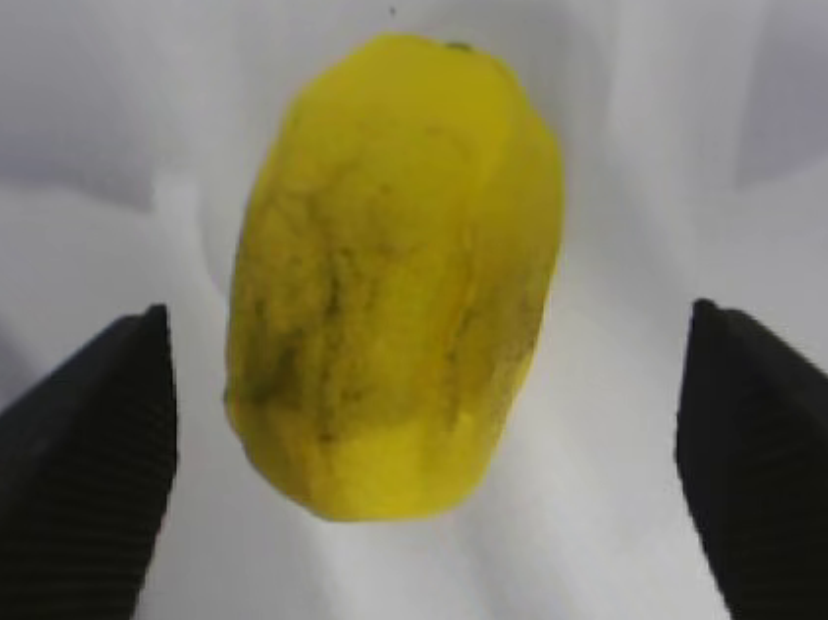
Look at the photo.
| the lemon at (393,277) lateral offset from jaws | 3 mm left |
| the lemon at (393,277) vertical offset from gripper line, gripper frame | 15 mm up |
